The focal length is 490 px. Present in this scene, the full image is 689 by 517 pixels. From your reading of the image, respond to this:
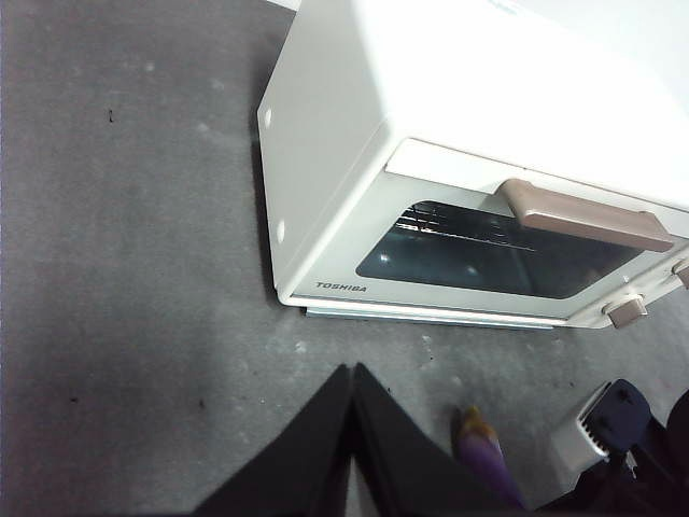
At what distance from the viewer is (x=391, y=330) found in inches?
16.97

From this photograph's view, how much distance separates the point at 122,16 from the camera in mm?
506

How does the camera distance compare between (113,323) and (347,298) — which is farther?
(347,298)

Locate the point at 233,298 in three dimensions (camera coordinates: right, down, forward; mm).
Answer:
(-92, 31, 377)

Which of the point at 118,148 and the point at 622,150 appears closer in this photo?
the point at 622,150

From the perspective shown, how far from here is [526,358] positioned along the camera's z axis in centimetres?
48.8

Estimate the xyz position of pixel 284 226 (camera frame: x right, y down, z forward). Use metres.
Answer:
(-0.050, -0.024, 0.358)

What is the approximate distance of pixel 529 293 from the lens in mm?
428

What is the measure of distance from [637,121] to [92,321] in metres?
0.419

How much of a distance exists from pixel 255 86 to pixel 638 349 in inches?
21.07

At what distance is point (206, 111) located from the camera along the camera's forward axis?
48.2 cm

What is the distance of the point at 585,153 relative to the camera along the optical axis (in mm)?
299

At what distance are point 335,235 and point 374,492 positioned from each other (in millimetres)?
220

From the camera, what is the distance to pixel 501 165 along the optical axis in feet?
0.875

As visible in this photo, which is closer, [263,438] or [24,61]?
[263,438]

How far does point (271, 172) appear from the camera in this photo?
0.402 metres

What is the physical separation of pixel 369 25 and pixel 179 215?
217 millimetres

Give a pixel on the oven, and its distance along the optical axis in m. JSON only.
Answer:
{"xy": [323, 162], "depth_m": 0.305}
